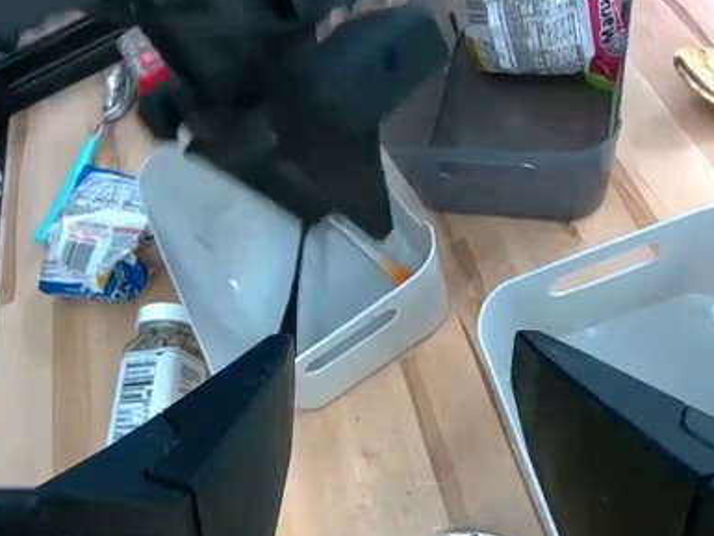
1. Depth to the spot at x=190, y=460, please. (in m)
The depth of the spot at x=190, y=460 is 0.062m.
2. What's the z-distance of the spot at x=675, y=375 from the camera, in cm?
The spot at x=675, y=375 sits 31.3cm from the camera.
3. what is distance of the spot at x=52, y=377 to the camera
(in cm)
From the viewpoint of this photo, the spot at x=52, y=377 is 45.3cm away.
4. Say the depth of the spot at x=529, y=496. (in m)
Along the camera's viewing axis, the spot at x=529, y=496 is 0.312m out.
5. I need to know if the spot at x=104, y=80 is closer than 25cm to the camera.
No
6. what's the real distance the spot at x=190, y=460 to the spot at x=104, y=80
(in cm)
Straight-line distance, the spot at x=190, y=460 to the spot at x=104, y=80: 63.5cm.
